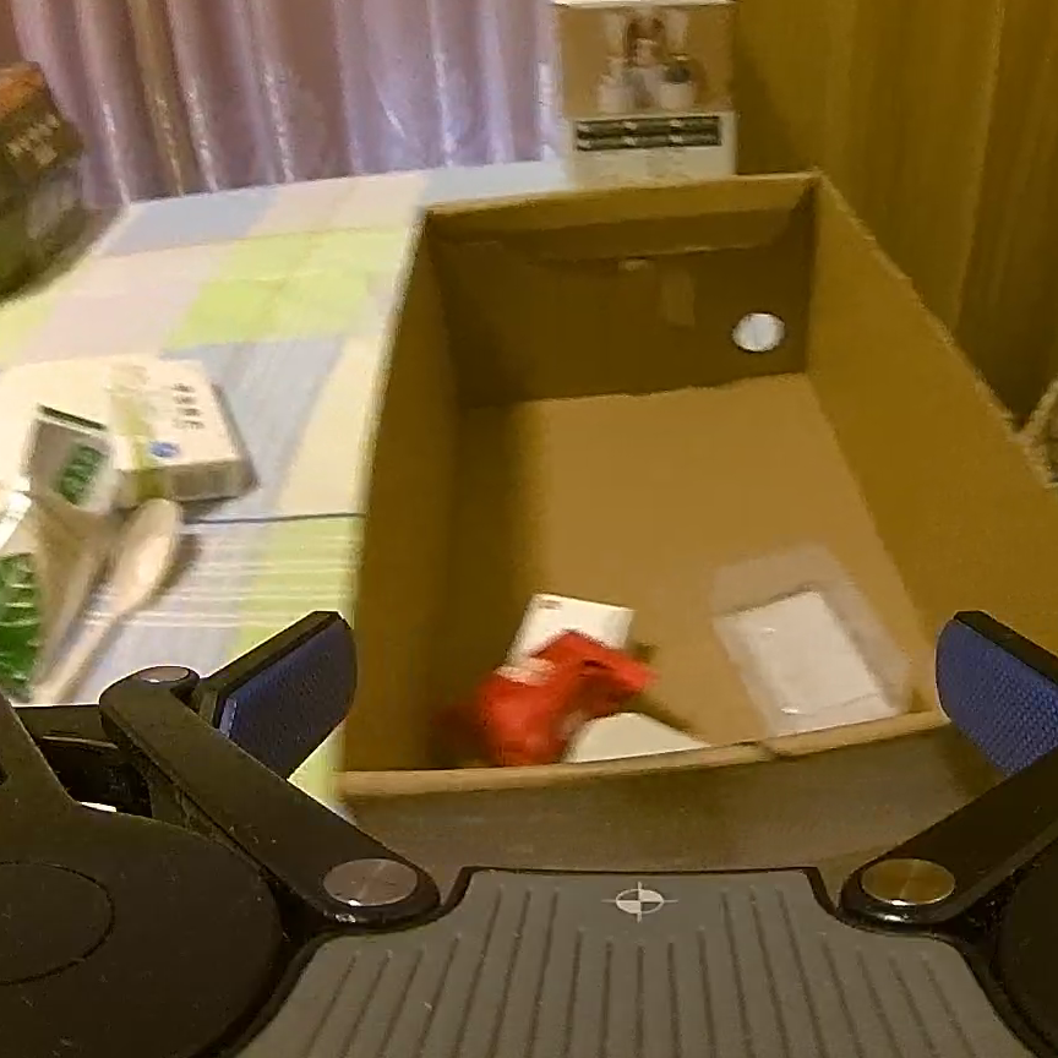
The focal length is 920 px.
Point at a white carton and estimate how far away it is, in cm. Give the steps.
Pixel: (648, 80)
Edges: (557, 81), (733, 72)
Size in pixels = sqrt((733 - 557)^2 + (81 - 72)^2) = 176 px
True size ≈ 12.7 cm
Distance from the camera = focal length * true size / size in pixels = 920 * 12.7 / 176 = 66.4 cm
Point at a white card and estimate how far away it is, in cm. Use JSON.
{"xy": [579, 616], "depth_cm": 35.8}
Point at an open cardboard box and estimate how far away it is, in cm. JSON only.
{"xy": [899, 410], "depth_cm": 38.6}
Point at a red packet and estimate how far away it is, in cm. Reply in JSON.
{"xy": [562, 698], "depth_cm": 30.7}
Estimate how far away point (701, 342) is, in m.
0.516
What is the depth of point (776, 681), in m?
0.366
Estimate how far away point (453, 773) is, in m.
0.194
